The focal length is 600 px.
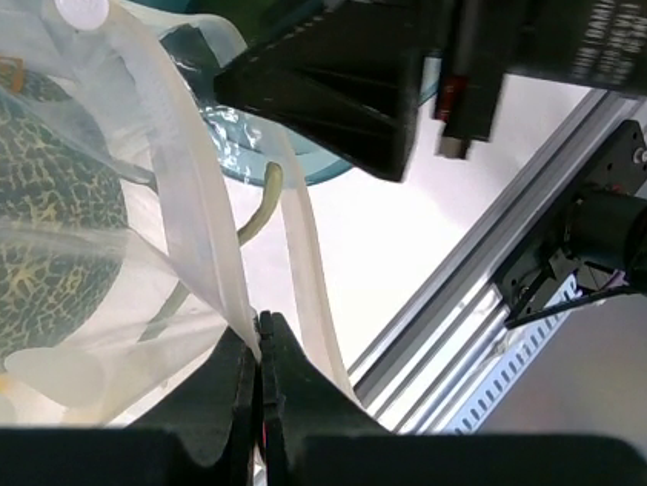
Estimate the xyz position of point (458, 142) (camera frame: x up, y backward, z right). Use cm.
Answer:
(3.1, -19.0, 4.2)

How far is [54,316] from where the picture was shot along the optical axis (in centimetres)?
18.2

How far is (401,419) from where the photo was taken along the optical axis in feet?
1.654

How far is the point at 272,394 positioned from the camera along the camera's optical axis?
0.305 feet

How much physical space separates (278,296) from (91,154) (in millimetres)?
225

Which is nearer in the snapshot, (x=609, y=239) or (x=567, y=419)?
(x=609, y=239)

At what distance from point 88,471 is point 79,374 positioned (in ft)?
0.559

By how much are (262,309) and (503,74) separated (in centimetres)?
25.7

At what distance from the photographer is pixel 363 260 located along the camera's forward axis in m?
0.433

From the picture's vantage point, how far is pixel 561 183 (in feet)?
1.754

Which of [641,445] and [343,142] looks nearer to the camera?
[343,142]

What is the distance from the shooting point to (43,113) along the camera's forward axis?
0.185m

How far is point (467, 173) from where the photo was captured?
46.9 centimetres

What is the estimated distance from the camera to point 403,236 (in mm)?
449

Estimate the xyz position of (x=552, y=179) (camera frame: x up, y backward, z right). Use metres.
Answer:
(0.054, -0.527, 0.194)

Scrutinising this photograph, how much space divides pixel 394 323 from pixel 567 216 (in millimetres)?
189

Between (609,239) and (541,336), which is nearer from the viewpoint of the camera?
(609,239)

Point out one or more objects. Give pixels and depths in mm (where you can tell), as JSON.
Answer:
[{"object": "zipper strip", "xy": [182, 133]}, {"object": "rough grey-green ball", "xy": [31, 209], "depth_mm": 174}]
